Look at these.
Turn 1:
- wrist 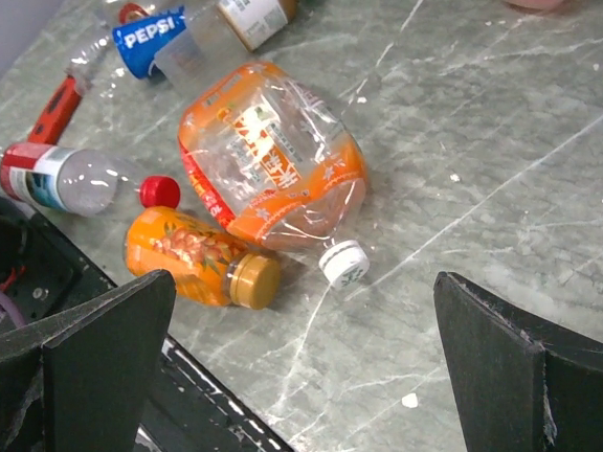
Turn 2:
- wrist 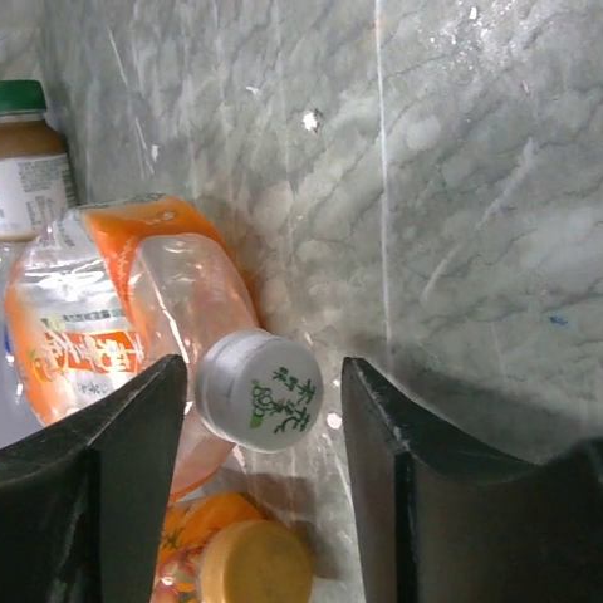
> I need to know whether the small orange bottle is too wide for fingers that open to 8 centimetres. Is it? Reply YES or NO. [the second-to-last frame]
NO
